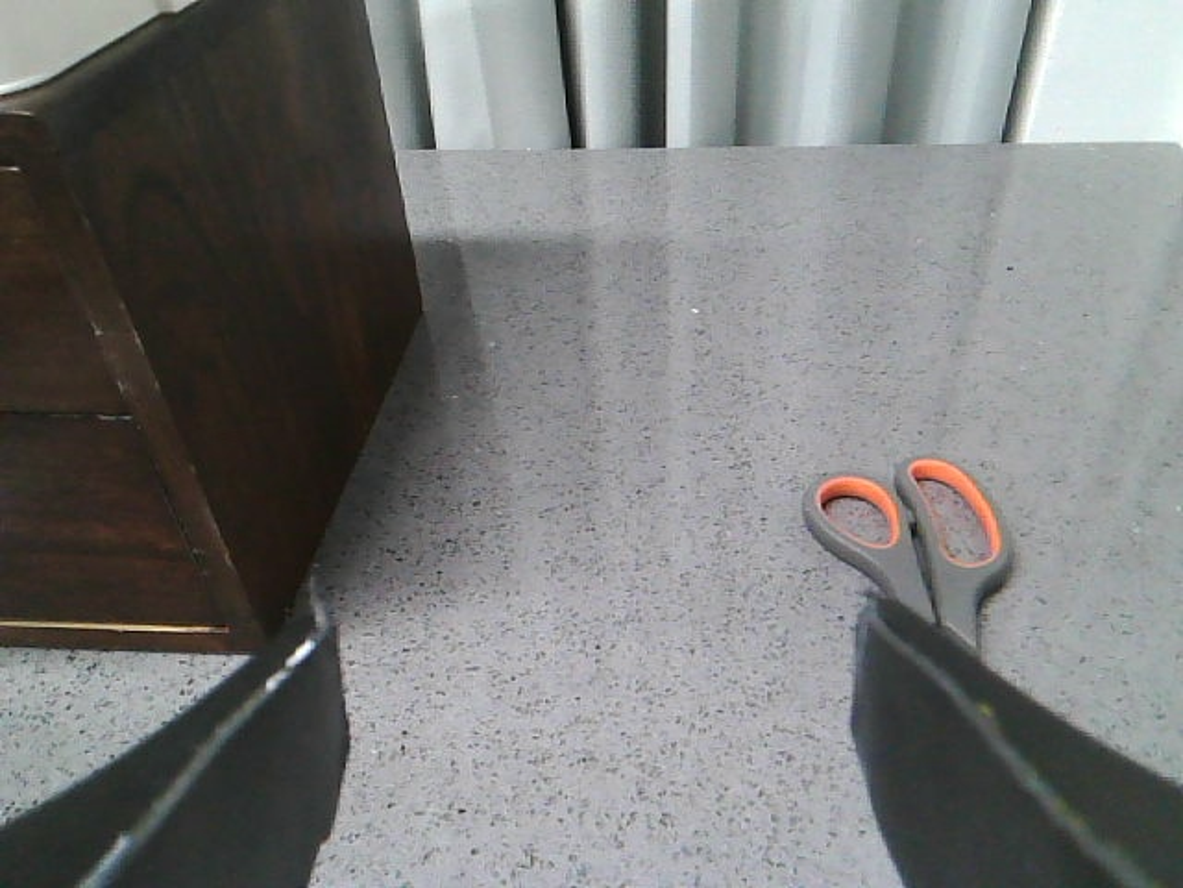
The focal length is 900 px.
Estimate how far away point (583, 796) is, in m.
0.29
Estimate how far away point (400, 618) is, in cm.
35.1
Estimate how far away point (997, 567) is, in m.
0.34
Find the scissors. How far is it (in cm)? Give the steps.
Position in the image: (914, 565)
Edge pixels: (835, 475), (1004, 582)
Span in the image = √((1004 − 835)² + (582 − 475)²) = 200 px
Actual span ≈ 7.8 cm
Depth = focal length × actual span / span in the image = 900 × 7.8 / 200 = 35.1 cm
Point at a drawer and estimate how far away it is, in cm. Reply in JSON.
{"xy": [93, 541], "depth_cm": 30.8}
